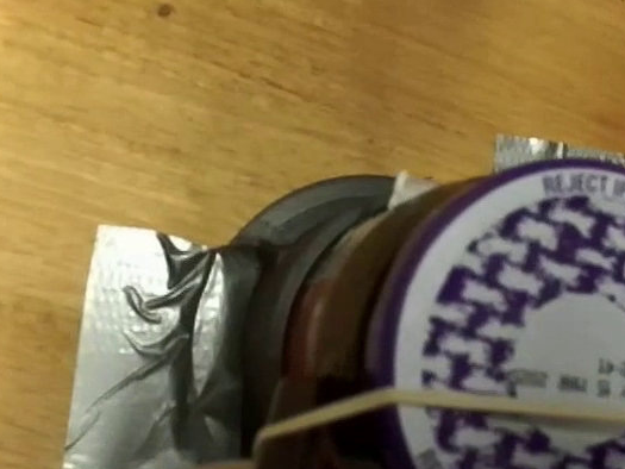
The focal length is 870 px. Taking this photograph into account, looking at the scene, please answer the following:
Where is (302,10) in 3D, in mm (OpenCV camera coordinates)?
(-2, -67, 268)

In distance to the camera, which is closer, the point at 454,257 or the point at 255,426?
the point at 454,257

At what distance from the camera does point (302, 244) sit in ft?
0.77

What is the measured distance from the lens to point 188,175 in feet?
0.84

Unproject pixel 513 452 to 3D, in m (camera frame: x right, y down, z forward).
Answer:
(0.031, 0.033, 0.129)

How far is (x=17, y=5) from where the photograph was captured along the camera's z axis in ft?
0.83

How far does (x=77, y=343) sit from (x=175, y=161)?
0.06 meters

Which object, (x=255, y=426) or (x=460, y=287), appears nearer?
(x=460, y=287)

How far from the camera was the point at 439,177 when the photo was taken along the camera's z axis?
270 millimetres

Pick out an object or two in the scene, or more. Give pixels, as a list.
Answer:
- pale rubber band (583,411)

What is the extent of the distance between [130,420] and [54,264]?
48mm

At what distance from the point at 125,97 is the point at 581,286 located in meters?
0.16

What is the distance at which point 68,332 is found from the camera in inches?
9.70

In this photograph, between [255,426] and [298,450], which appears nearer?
[298,450]

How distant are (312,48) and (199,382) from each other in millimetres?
104

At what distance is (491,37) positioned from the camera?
0.28m

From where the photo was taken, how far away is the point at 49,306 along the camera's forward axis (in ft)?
0.81

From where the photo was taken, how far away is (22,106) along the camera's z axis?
0.25 meters
